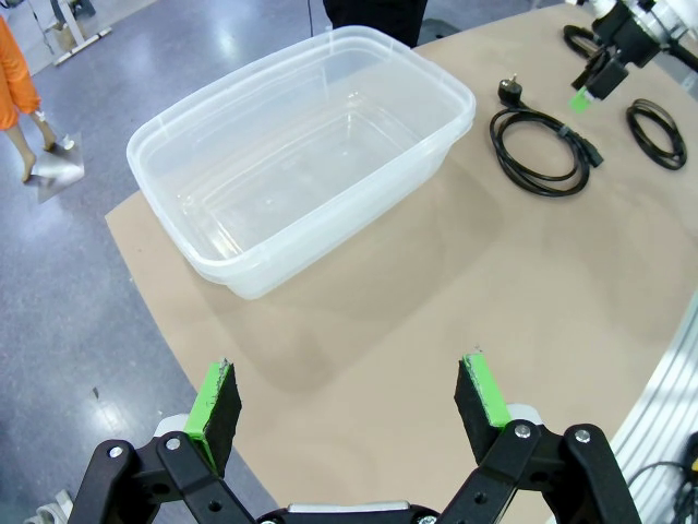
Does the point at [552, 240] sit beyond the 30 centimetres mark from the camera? yes
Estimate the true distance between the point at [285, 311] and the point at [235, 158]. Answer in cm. approx. 20.5 centimetres
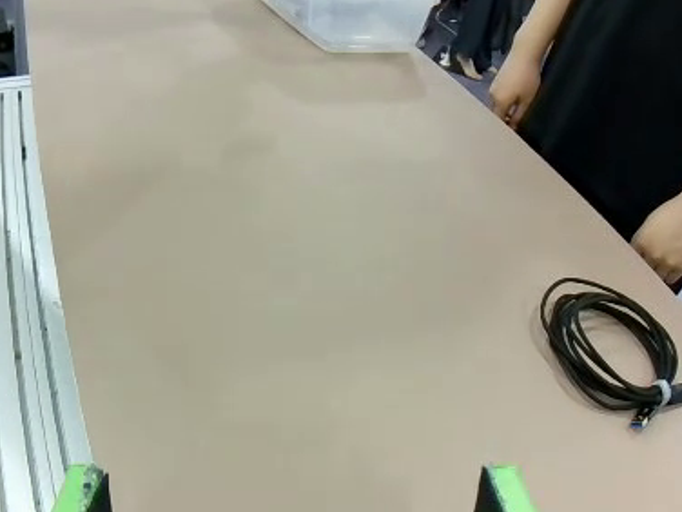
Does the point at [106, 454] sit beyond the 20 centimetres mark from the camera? yes
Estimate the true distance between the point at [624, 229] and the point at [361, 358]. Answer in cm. approx. 57.4 centimetres
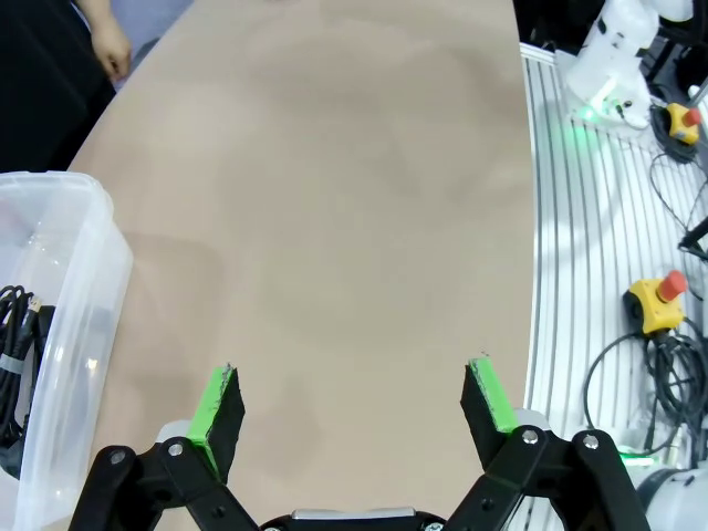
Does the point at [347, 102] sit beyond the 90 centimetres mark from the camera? no
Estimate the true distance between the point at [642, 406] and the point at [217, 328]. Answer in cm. approx. 59.7 centimetres
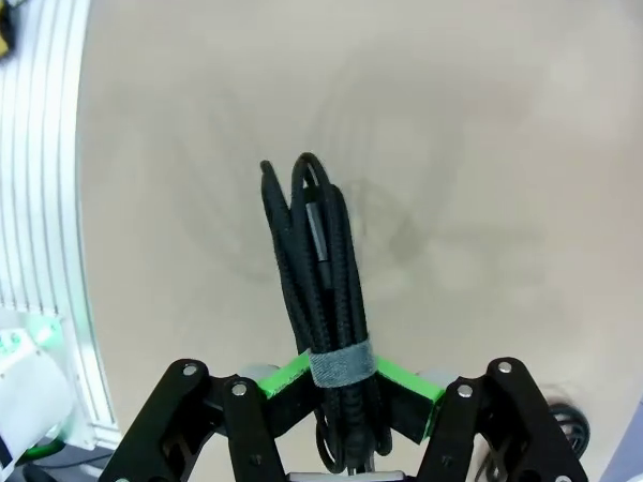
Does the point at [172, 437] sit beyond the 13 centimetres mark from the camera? no
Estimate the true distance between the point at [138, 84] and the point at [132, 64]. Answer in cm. approx. 1.7 centimetres
